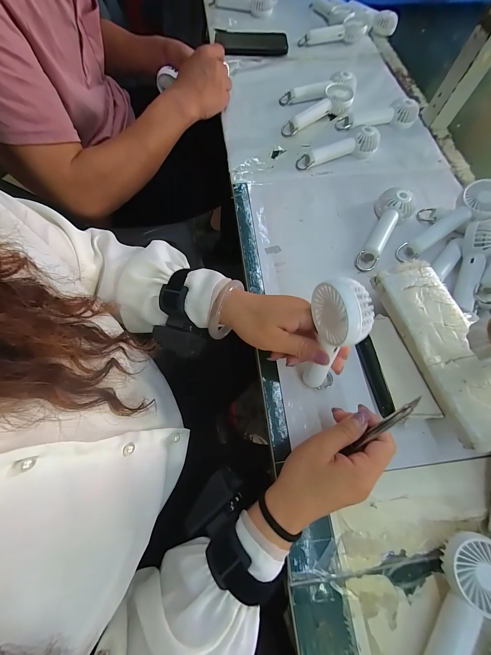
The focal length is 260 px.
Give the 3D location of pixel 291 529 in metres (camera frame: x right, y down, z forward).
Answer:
(0.039, 0.171, 0.217)

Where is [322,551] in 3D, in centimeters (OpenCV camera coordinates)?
(7.6, 22.3, 25.5)

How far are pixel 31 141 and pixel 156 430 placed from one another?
0.429 m

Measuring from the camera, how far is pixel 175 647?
0.190 metres

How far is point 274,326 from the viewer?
251 millimetres

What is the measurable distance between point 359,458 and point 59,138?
1.809 ft

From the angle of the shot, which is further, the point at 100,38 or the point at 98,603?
the point at 100,38

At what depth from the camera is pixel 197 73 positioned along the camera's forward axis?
0.444 meters

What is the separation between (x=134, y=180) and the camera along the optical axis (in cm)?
43.5

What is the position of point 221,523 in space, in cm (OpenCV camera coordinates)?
(-2.3, 18.8, 24.7)

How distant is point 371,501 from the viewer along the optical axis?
271 mm

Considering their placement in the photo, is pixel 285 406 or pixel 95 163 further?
pixel 95 163

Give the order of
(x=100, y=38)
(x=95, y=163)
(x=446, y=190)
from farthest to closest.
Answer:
(x=100, y=38)
(x=446, y=190)
(x=95, y=163)

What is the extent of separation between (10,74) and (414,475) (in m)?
0.678

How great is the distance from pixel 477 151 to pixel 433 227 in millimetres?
778

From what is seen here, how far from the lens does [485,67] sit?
1.398ft

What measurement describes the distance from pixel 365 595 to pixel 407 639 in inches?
1.75

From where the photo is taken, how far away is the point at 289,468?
23.4cm

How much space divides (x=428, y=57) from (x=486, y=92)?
0.236 m

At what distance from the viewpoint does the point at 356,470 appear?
217 millimetres

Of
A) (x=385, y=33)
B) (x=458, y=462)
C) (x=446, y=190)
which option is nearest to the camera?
(x=458, y=462)

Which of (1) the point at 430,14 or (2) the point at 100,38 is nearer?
(2) the point at 100,38
